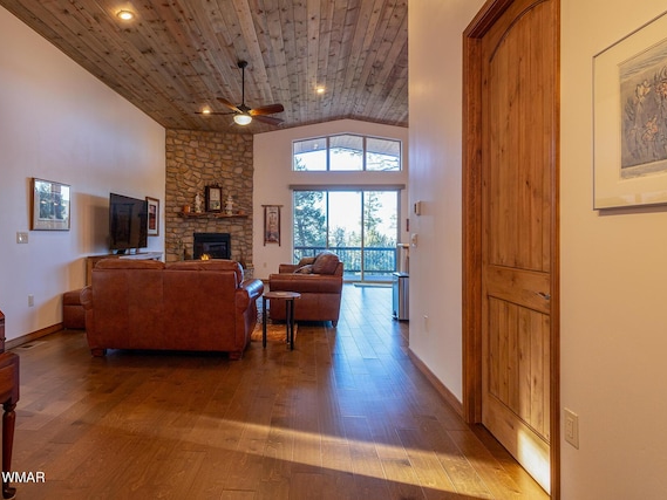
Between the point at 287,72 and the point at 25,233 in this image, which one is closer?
the point at 25,233

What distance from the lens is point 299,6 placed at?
14.3ft

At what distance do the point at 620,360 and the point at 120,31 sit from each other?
5445 millimetres

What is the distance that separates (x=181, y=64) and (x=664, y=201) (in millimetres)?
5863

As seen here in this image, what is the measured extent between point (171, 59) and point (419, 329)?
4.83 metres

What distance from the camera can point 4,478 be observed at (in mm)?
1532

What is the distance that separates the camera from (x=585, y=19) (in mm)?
1349

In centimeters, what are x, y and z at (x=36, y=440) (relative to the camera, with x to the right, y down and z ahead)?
(-161, 104, 200)

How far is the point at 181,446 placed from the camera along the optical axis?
6.49ft

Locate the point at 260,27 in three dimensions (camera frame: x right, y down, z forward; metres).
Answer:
(-0.91, -2.78, 4.67)

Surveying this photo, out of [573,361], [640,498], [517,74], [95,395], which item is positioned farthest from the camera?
[95,395]

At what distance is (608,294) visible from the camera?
4.13 ft

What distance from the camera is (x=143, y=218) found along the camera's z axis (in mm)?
6718

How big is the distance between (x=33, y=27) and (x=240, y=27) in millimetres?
2247

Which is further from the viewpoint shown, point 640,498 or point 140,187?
point 140,187

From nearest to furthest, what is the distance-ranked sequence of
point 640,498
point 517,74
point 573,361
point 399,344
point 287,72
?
1. point 640,498
2. point 573,361
3. point 517,74
4. point 399,344
5. point 287,72

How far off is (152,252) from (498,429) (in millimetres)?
7205

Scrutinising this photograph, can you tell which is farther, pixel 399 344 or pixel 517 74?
pixel 399 344

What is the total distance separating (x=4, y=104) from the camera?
12.2 feet

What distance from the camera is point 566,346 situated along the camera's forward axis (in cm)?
148

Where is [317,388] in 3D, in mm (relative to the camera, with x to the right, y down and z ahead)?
(-125, 1036, 2808)

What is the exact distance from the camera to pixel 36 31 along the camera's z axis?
414 cm

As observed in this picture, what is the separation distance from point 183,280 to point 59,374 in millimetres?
1206
